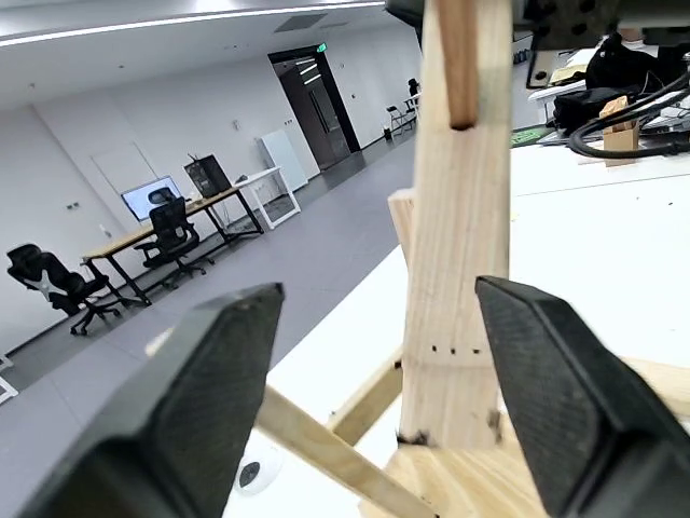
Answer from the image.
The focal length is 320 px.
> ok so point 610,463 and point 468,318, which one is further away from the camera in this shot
Farther: point 468,318
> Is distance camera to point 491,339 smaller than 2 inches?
No.
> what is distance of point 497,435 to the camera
Approximately 4.9 inches.
